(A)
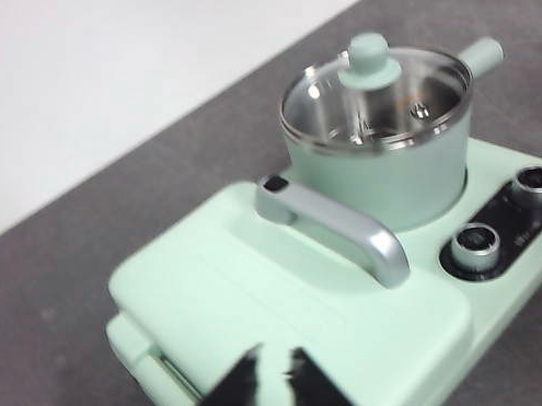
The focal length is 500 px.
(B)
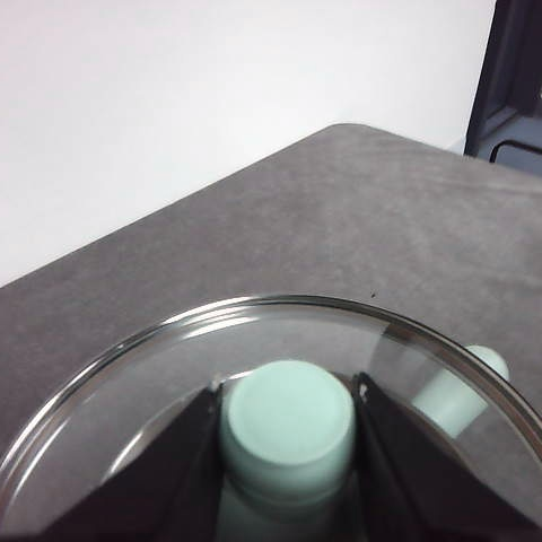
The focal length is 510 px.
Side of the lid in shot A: right.
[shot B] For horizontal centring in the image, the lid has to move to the right.
